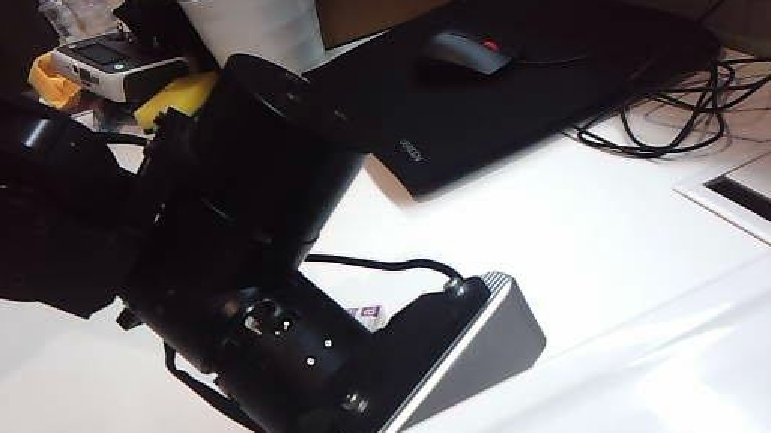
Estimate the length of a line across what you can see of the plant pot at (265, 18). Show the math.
Actual size ≈ 13.6 cm
Edges: (209, 49), (313, 7)
Apparent size = √((313 − 209)² + (49 − 7)²) = 112 px
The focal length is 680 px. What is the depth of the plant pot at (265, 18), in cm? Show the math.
Distance = focal length × actual size ÷ apparent size = 680 × 13.6 ÷ 112 = 82.6 cm
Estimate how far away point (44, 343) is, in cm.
55.0
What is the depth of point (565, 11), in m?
0.703
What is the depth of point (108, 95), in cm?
92.6
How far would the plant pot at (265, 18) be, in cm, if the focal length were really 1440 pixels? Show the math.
Distance = focal length × actual size ÷ apparent size = 1440 × 13.6 ÷ 112 = 174.9 cm
